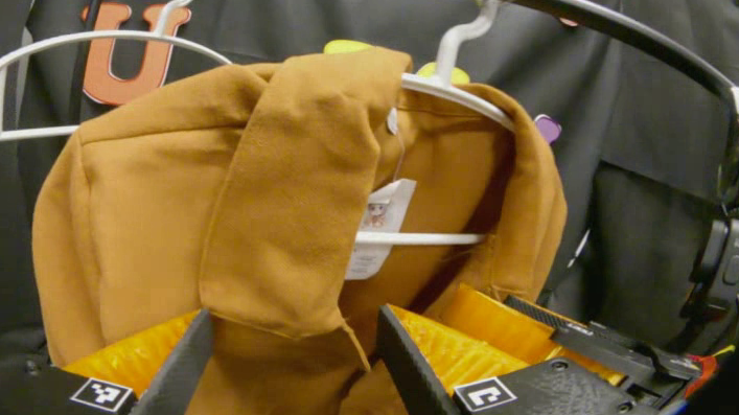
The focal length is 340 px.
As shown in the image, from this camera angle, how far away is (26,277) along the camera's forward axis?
602mm

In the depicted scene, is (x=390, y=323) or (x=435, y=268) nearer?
(x=390, y=323)

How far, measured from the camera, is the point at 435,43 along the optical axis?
0.625 metres

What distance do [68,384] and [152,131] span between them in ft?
0.353

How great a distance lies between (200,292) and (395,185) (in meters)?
0.100

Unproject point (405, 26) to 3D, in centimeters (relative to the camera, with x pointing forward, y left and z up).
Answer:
(60.2, -9.3, 42.0)

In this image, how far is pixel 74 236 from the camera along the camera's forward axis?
0.317 ft

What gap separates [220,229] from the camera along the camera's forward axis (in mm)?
114

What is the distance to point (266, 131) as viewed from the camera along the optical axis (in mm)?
107

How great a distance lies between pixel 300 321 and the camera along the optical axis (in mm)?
116

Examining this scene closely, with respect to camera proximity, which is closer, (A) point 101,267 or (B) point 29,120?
(A) point 101,267

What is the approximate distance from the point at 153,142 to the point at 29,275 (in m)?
1.106

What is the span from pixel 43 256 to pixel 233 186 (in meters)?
0.100

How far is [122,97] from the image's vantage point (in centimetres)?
54.5

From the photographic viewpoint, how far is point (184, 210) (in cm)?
11.4

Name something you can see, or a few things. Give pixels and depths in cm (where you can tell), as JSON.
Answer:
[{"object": "empty white hanger", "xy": [87, 38]}, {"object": "ochre-brown jacket", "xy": [134, 204], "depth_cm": 10.1}]

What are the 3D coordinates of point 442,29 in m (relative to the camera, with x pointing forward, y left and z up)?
(0.614, -0.178, 0.421)

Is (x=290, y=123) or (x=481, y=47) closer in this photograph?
(x=290, y=123)
